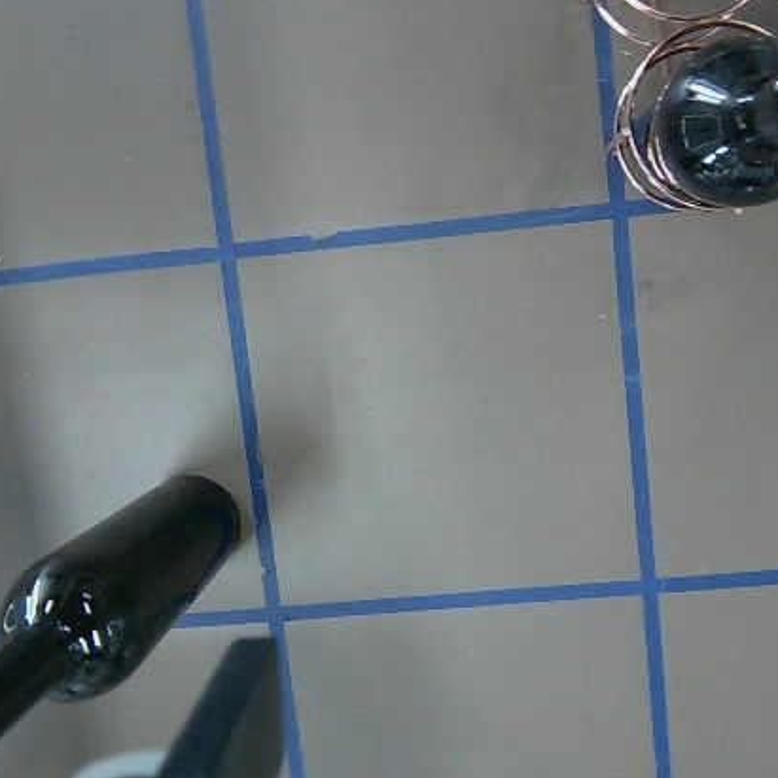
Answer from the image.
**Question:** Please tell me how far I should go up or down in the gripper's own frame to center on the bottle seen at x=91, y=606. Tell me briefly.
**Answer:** You'd move 92 millimeters down.

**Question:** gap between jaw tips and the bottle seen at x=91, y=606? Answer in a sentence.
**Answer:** The gap between the jaw tips and the bottle seen at x=91, y=606 is about 317 millimeters.

